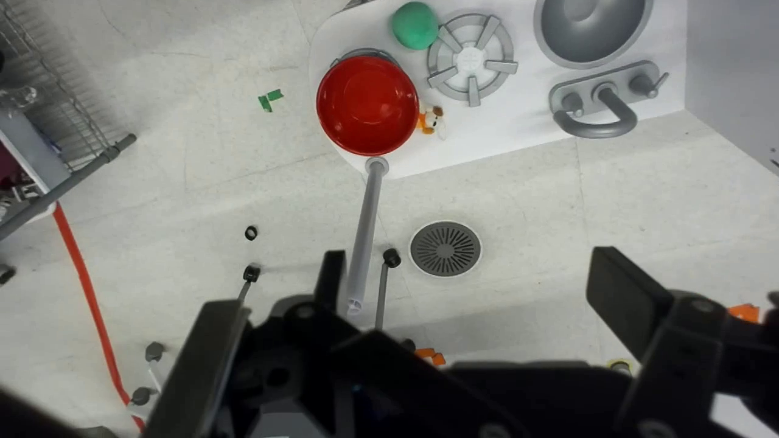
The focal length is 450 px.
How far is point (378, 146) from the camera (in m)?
0.786
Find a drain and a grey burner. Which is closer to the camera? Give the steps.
Drain: pixel (445, 250), depth ≈ 146.3 cm
Grey burner: pixel (471, 64), depth ≈ 71.0 cm
Compare the depths: 71.0 < 146.3
Answer: grey burner
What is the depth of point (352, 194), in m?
1.379
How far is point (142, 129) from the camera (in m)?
1.322
